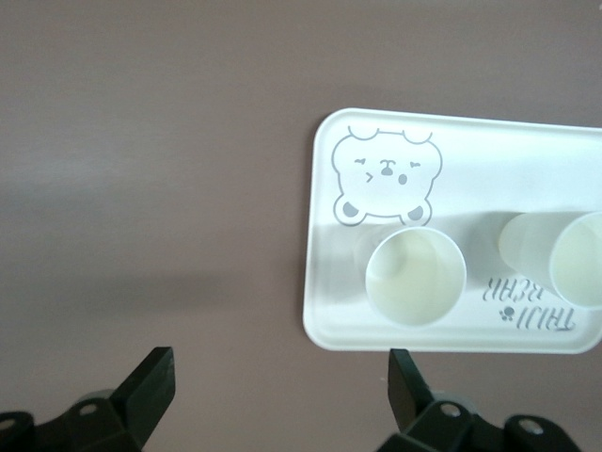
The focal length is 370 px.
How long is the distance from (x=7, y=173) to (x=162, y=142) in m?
0.13

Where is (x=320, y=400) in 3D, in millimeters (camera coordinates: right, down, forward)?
(16, 172, 366)

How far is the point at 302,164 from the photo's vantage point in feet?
1.08

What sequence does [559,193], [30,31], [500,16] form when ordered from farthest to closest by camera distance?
[559,193] → [500,16] → [30,31]

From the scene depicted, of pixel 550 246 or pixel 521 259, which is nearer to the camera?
pixel 550 246

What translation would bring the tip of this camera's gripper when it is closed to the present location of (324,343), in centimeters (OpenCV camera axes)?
(3.0, 4.6, 18.3)

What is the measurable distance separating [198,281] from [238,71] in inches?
7.51

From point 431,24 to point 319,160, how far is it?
156mm

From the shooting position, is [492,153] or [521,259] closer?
[521,259]

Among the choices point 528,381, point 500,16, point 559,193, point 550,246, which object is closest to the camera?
point 550,246

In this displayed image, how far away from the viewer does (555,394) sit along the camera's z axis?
386 mm

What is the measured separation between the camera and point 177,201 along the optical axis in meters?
0.33

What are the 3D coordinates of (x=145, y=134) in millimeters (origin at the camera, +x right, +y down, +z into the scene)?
(-138, -83, 316)

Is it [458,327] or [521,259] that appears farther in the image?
[458,327]

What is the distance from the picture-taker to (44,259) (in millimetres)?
325

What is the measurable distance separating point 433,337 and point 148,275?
0.921 feet

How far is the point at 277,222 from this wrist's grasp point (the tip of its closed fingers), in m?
0.19

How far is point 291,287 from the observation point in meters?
0.35

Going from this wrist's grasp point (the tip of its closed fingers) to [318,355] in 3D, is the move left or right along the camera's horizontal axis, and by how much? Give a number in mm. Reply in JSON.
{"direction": "right", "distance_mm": 25}

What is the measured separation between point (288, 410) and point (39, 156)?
0.33 meters

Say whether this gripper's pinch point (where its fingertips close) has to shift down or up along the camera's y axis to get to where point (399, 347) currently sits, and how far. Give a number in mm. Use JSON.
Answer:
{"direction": "down", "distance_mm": 53}

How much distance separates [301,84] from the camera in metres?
0.32

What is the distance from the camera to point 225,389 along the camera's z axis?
35.6 centimetres

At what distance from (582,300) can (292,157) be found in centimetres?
26.7

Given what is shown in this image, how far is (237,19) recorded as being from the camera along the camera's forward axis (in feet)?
1.01

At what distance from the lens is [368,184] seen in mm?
334

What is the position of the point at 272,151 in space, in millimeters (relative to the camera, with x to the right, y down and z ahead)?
(-28, -70, 326)
